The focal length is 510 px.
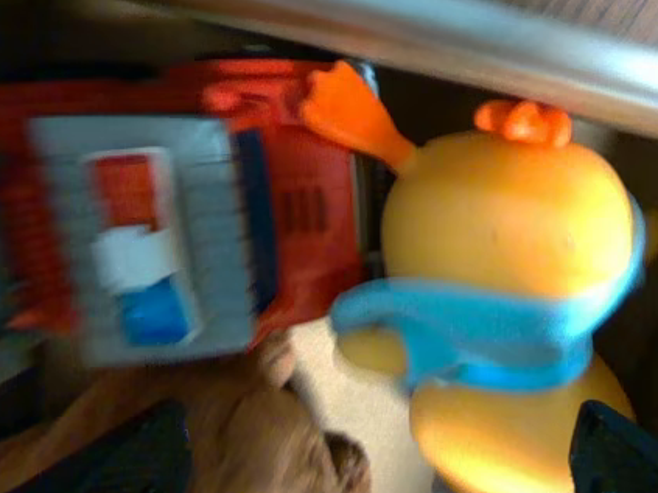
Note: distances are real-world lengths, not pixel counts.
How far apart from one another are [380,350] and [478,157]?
4.1cm

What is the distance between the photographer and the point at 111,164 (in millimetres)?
77

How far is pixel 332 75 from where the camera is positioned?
9.0cm

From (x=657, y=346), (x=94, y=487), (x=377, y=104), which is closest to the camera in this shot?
(x=94, y=487)

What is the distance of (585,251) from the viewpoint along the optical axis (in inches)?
3.14

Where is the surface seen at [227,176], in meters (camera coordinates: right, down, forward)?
(-0.015, -0.010, 0.077)

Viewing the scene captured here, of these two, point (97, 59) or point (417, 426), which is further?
point (97, 59)

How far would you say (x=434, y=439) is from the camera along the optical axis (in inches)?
4.21

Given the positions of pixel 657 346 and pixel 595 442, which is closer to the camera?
pixel 595 442

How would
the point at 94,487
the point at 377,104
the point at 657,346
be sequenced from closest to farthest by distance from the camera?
the point at 94,487 < the point at 377,104 < the point at 657,346

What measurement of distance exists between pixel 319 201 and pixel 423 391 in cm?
4.7

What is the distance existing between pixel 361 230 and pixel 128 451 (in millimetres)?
55

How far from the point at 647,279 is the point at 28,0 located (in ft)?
0.59

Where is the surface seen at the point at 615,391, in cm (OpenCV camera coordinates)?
(6.6, 3.3, 11.0)

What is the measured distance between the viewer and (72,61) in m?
0.14

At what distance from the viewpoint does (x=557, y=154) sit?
0.08 m

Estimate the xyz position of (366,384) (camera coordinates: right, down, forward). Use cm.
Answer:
(1.2, 4.2, 15.2)

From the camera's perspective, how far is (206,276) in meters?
0.08

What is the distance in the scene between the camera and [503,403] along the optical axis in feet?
0.33

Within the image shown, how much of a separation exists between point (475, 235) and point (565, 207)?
0.050 feet

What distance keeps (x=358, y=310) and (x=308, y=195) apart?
24 mm

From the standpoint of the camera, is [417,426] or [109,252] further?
[417,426]

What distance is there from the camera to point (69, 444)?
0.12m
